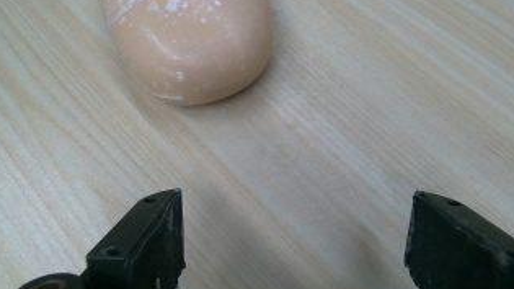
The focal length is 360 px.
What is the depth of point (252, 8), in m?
0.117
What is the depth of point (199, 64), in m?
0.114
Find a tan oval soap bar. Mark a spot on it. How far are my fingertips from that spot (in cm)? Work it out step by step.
Where the fingertips would meet: pixel (288, 206), depth ≈ 11.2 cm
Tan oval soap bar: pixel (190, 35), depth ≈ 11.3 cm
Forward = object depth - fingertip depth = 11.3 - 11.2 = 0.1 cm
Right of the fingertips ≈ -3.1 cm
Down from the fingertips ≈ -5.5 cm
Total distance = √(forward² + right² + down²) = √(0.1² + (-3.1)² + (-5.5)²) = 6.3 cm
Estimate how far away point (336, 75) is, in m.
0.138
